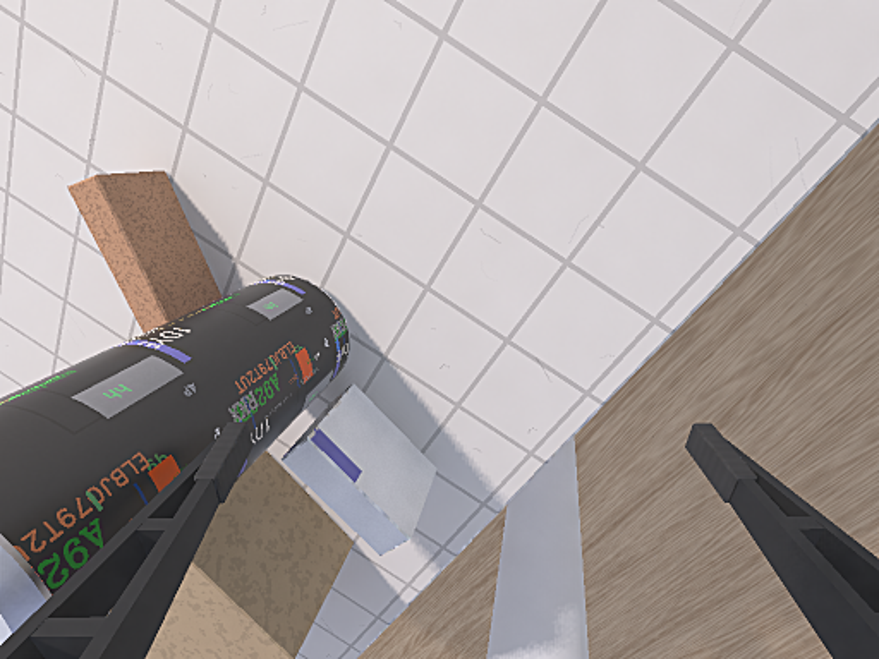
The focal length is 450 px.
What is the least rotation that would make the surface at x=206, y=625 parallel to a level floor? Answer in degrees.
0°
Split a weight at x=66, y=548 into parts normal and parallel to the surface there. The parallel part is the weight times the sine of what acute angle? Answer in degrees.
90°
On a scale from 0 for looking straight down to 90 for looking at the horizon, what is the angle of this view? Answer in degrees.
26°
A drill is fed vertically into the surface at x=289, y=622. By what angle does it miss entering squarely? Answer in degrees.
90°
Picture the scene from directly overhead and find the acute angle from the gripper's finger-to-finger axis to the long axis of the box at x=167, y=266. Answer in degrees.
73°
